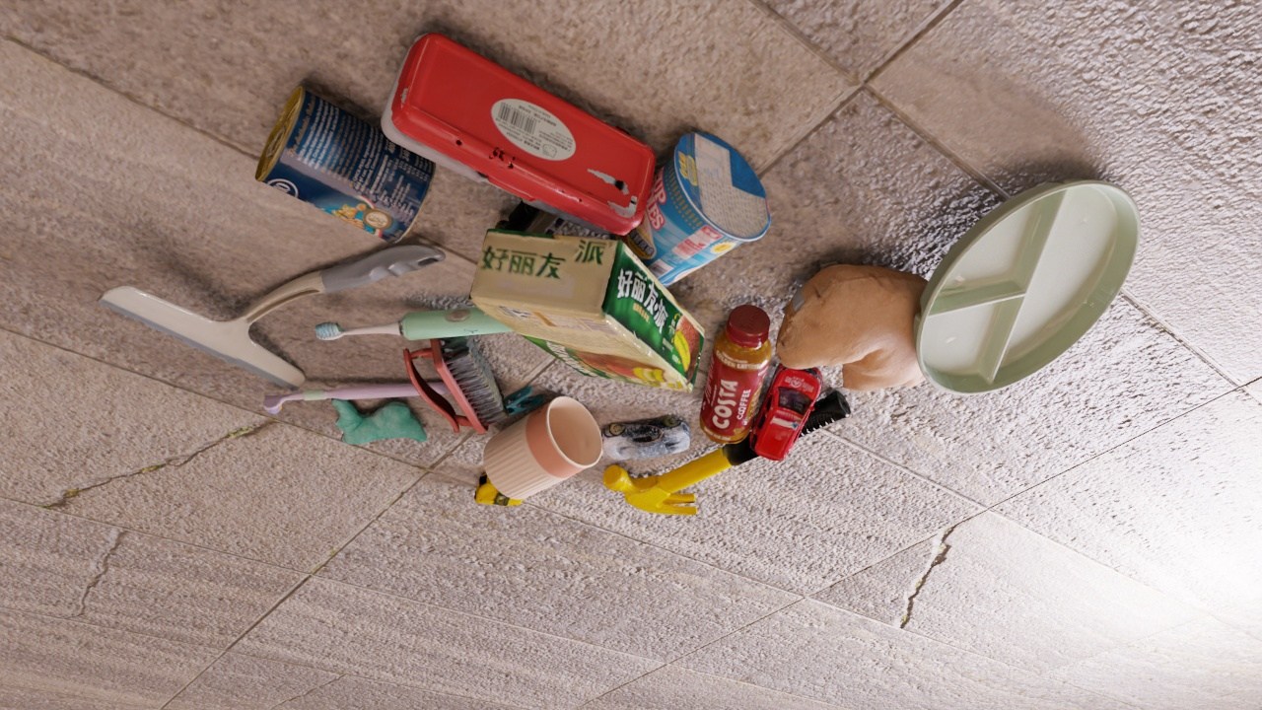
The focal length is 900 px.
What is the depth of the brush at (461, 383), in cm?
90.4
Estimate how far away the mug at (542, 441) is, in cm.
99.5
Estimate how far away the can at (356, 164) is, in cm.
67.9
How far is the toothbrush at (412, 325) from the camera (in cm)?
83.8
